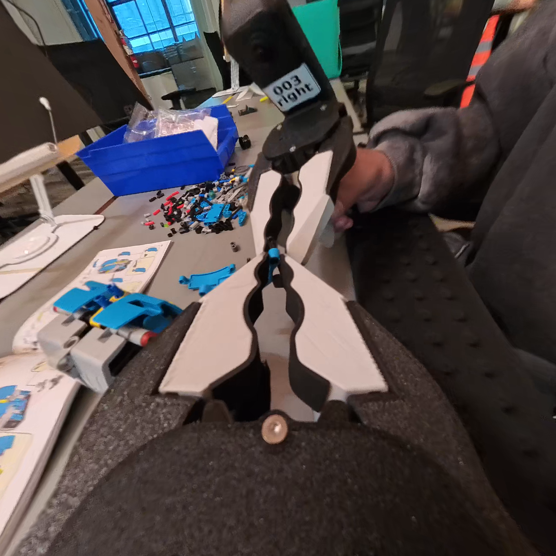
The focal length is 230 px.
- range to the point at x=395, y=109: 109 cm
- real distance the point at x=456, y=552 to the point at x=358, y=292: 20 cm
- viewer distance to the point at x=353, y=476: 4 cm
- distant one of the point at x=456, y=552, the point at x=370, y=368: the point at x=370, y=368
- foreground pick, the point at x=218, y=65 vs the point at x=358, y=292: the point at x=358, y=292
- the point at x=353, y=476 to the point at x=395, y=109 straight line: 144 cm
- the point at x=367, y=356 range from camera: 7 cm
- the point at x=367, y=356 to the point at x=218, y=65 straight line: 328 cm
